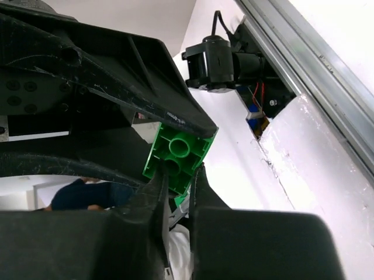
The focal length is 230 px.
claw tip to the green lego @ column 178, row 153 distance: 2 centimetres
